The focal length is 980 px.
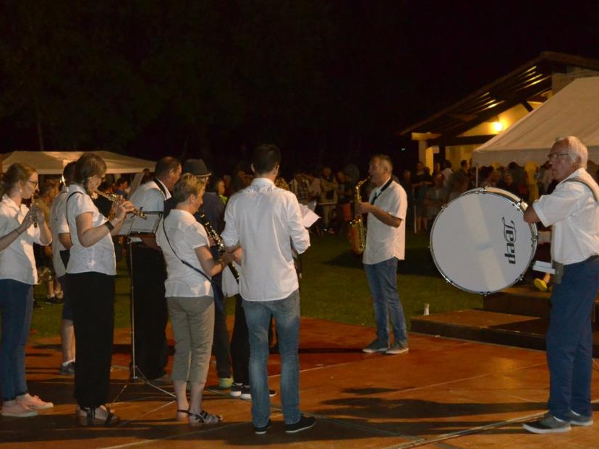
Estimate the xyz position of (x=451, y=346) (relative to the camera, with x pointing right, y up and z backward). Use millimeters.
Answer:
(1538, -1235, -9891)

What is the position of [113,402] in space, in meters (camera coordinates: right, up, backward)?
(-1.48, -1.42, -7.86)

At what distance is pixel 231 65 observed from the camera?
147ft

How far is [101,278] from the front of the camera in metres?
6.93

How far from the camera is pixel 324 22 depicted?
47.1m

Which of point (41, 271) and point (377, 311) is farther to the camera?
point (41, 271)

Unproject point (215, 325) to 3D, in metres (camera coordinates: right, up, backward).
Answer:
(-0.69, -0.83, -8.08)

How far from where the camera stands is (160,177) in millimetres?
8213

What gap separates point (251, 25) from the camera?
147 ft

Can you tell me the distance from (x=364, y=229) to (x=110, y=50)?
36823 millimetres

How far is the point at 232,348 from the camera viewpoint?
316 inches

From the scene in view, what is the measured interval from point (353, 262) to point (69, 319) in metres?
10.7

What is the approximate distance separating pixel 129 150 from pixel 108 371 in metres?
45.3

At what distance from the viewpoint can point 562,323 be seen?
6.58 metres

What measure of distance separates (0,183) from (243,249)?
91.6 inches

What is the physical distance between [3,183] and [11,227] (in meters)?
0.41

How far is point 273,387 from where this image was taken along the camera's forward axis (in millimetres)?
8238

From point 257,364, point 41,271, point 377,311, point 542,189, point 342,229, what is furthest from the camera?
point 342,229

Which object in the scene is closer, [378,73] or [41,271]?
[41,271]

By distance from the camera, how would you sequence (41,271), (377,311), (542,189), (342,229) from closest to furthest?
(377,311) → (41,271) → (542,189) → (342,229)

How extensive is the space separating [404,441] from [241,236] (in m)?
1.73

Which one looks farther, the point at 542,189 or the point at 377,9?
the point at 377,9

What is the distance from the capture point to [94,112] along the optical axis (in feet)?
142
